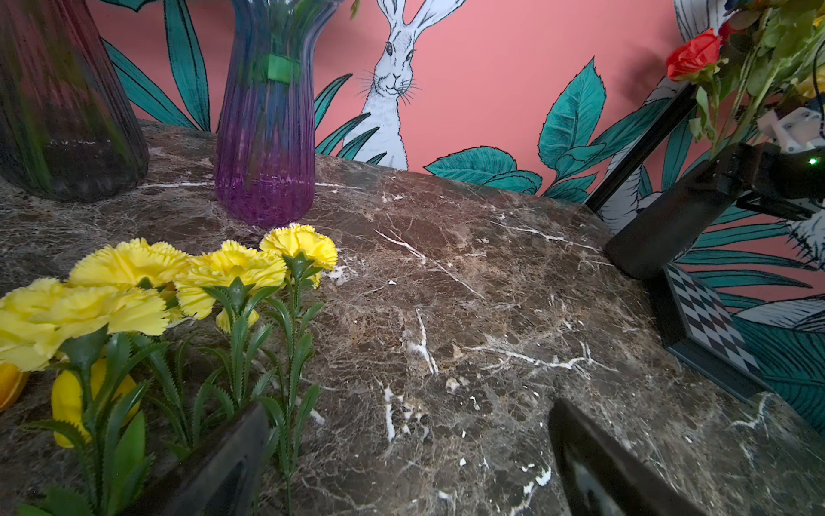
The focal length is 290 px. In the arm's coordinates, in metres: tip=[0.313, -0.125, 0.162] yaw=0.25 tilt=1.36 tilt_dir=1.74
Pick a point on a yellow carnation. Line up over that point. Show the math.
Yellow carnation: pixel (259, 267)
Going straight down, the gripper lands at: (323, 515)
Error right in the image ~ -0.088 m
Error up in the image ~ 0.126 m
Image right, in the arm's axes = (cos(yaw), sin(yaw)) = (cos(0.25), sin(0.25)) = (0.969, 0.247)
Image up, in the arm's axes = (-sin(yaw), cos(yaw)) = (-0.247, 0.969)
Move = error right * image right + error up * image up = -0.088 * (0.969, 0.247) + 0.126 * (-0.247, 0.969) = (-0.116, 0.100) m
New position = tip + move = (0.313, -0.125) + (-0.116, 0.100) = (0.197, -0.025) m
Distance to move = sqrt((-0.116)**2 + 0.100**2) = 0.153 m
Lined up to begin with (within 0.02 m)? 0.153 >= 0.02, so no
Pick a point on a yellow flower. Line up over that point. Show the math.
Yellow flower: pixel (288, 241)
Going straight down, the gripper lands at: (323, 515)
Error right in the image ~ -0.077 m
Error up in the image ~ 0.162 m
Image right, in the arm's axes = (cos(yaw), sin(yaw)) = (cos(0.25), sin(0.25)) = (0.969, 0.247)
Image up, in the arm's axes = (-sin(yaw), cos(yaw)) = (-0.247, 0.969)
Move = error right * image right + error up * image up = -0.077 * (0.969, 0.247) + 0.162 * (-0.247, 0.969) = (-0.115, 0.138) m
New position = tip + move = (0.313, -0.125) + (-0.115, 0.138) = (0.198, 0.013) m
Distance to move = sqrt((-0.115)**2 + 0.138**2) = 0.180 m
Lined up to begin with (within 0.02 m)? 0.180 >= 0.02, so no
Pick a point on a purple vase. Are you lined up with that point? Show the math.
Purple vase: pixel (264, 164)
Going straight down, the gripper lands at: (323, 515)
Error right in the image ~ -0.122 m
Error up in the image ~ 0.229 m
Image right, in the arm's axes = (cos(yaw), sin(yaw)) = (cos(0.25), sin(0.25)) = (0.969, 0.247)
Image up, in the arm's axes = (-sin(yaw), cos(yaw)) = (-0.247, 0.969)
Move = error right * image right + error up * image up = -0.122 * (0.969, 0.247) + 0.229 * (-0.247, 0.969) = (-0.175, 0.192) m
New position = tip + move = (0.313, -0.125) + (-0.175, 0.192) = (0.138, 0.067) m
Distance to move = sqrt((-0.175)**2 + 0.192**2) = 0.260 m
Lined up (within 0.02 m)? 0.260 >= 0.02, so no
